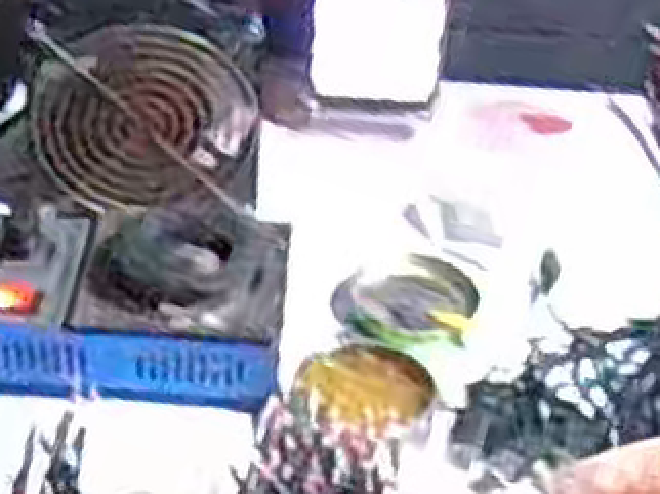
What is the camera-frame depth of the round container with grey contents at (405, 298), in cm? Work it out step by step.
Edge pixels: (330, 295), (480, 300)
Real size across the view: about 7.3 cm
Apparent size = sqrt((480 - 330)^2 + (300 - 295)^2) = 150 px
Focal length: about 1480 px
Distance = focal length * real size / apparent size = 1480 * 7.3 / 150 = 72.0 cm
